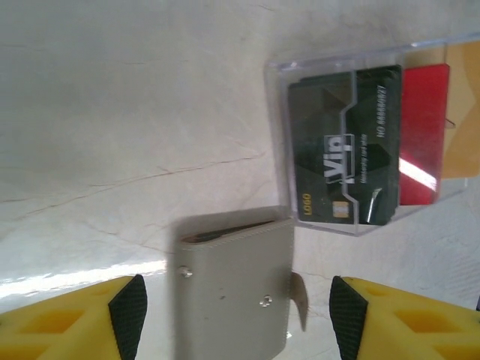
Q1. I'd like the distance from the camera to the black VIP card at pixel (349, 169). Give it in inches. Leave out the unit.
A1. 6.6

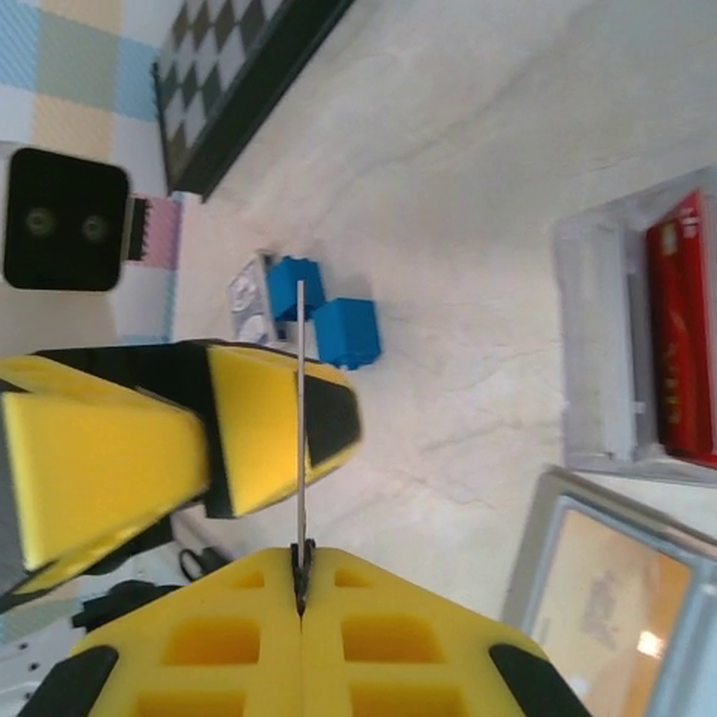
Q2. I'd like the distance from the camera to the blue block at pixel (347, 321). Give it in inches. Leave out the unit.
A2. 15.2

